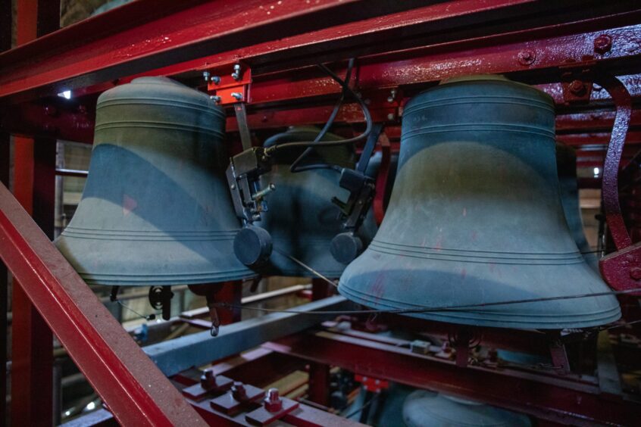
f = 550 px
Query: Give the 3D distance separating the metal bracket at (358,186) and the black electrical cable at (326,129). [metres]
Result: 0.22 m
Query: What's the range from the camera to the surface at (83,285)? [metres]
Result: 1.43 m
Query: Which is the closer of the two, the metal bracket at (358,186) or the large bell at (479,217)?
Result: the large bell
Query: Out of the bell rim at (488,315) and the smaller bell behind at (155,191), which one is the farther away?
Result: the smaller bell behind
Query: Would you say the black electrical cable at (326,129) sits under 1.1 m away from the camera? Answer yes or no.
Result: no
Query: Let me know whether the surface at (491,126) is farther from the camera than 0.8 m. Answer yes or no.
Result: yes
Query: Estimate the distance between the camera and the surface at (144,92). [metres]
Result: 1.61 m
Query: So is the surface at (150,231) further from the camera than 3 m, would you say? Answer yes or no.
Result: no
